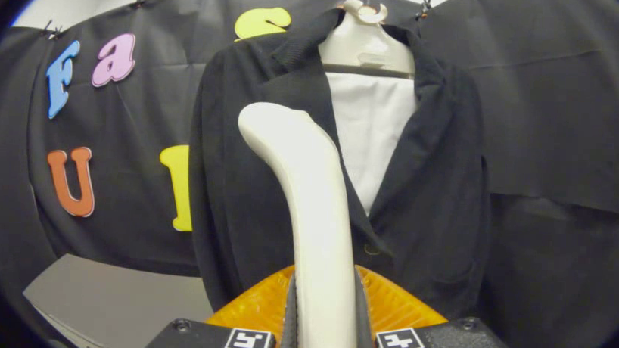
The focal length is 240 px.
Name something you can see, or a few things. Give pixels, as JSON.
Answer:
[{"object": "white panel", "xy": [374, 129]}, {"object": "garment steamer", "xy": [312, 228]}, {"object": "dark jacket", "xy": [437, 197]}, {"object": "pale hanger form", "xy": [366, 42]}]

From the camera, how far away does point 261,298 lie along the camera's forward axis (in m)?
0.10

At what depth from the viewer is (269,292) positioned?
10.2cm

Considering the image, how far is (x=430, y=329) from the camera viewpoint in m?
0.06

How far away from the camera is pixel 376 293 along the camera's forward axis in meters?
0.10

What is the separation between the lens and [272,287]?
0.11 metres

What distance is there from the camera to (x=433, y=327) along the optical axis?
0.186 feet

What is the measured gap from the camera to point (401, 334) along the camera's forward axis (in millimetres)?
57
